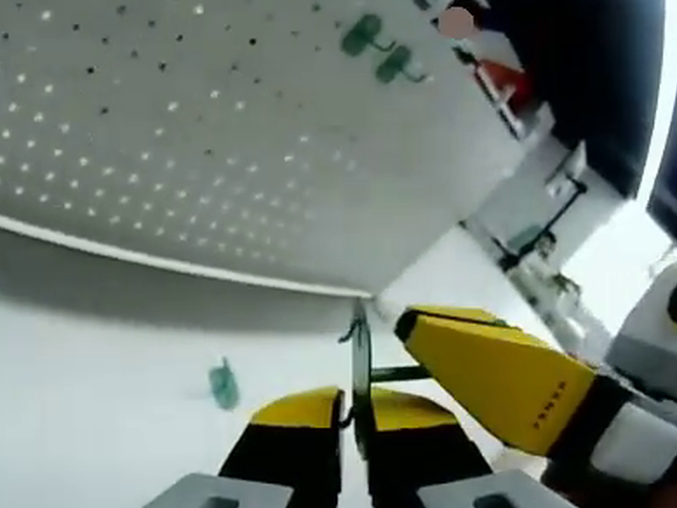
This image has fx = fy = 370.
Who is nearer to the camera, the spot at pixel (357, 84) or the white pegboard @ (169, 84)?
Answer:
white pegboard @ (169, 84)
Who is nearer to the camera, the spot at pixel (510, 434) or the spot at pixel (56, 157)?
Answer:
spot at pixel (510, 434)
Who is nearer to the camera, the spot at pixel (261, 101) or the spot at pixel (627, 166)?
Answer:
spot at pixel (261, 101)
Who is nearer to the camera, the spot at pixel (91, 312) or the spot at pixel (451, 167)?
Answer:
spot at pixel (91, 312)
